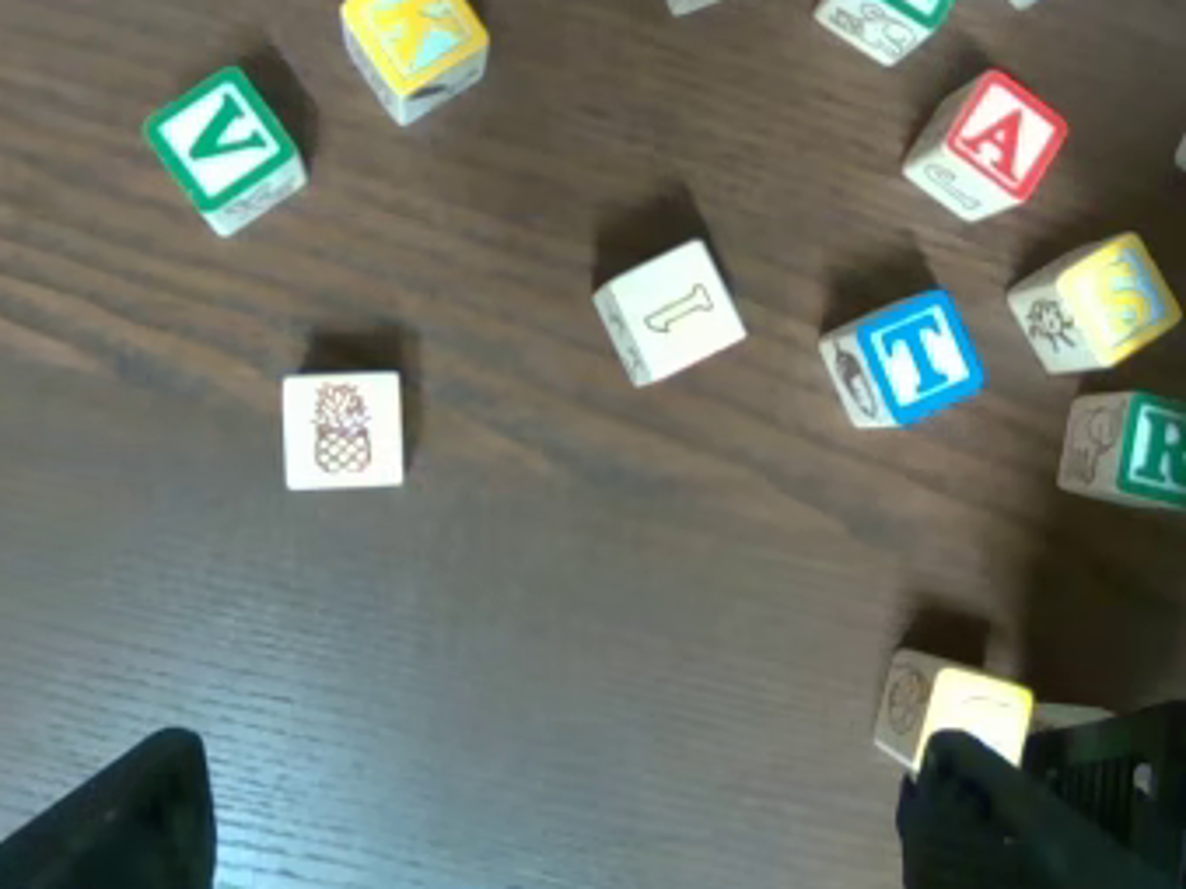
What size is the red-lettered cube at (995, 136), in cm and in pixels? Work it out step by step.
Actual size ≈ 3.8 cm
Endpoints: (948, 204), (1027, 93)
Size in the image = √((1027 - 948)² + (204 - 93)²) = 136 px
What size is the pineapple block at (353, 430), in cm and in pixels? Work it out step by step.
Actual size ≈ 3.0 cm
Endpoints: (285, 430), (400, 430)
Size in the image = 400 - 285 = 115 px
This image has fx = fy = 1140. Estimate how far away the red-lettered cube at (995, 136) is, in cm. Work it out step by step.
Depth = focal length × actual size / size in the image = 1140 × 3.8 / 136 = 31.9 cm
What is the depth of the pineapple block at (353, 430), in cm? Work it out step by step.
Depth = focal length × actual size / size in the image = 1140 × 3.0 / 115 = 29.7 cm
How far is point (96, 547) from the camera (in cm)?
31.9
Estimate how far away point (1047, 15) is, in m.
0.36
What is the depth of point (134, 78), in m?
0.33
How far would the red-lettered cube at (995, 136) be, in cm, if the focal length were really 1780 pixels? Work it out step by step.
Depth = focal length × actual size / size in the image = 1780 × 3.8 / 136 = 49.7 cm
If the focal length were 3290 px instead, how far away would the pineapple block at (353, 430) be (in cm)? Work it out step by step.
Depth = focal length × actual size / size in the image = 3290 × 3.0 / 115 = 85.8 cm
